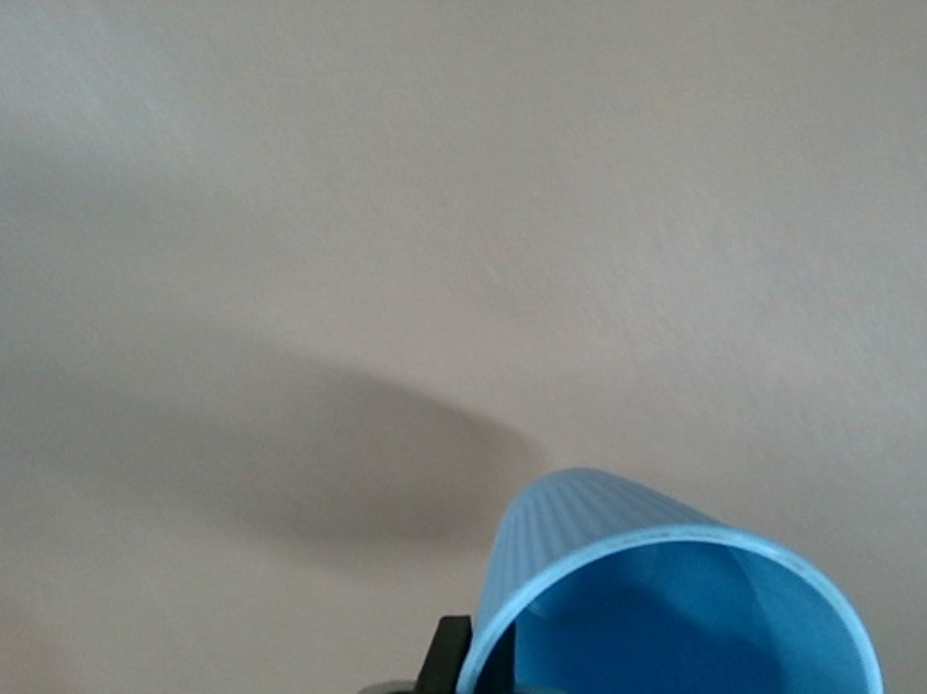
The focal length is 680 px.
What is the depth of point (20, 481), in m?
0.25
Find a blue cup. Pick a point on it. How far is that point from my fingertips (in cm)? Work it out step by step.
Where the fingertips would meet: at (472, 684), depth: about 16.4 cm
Blue cup: at (668, 612), depth: about 20.9 cm
Forward = object depth - fingertip depth = 20.9 - 16.4 = 4.5 cm
Right of the fingertips: about 5.8 cm
Down from the fingertips: about -0.5 cm
Distance = sqrt(forward^2 + right^2 + down^2) = sqrt(4.5^2 + 5.8^2 + (-0.5)^2) = 7.4 cm
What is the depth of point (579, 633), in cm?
22.5
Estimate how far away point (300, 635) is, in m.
0.28
